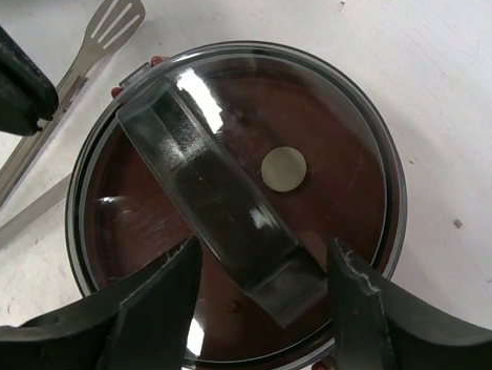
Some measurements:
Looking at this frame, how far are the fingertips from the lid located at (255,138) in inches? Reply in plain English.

I'd put it at 2.4 inches.

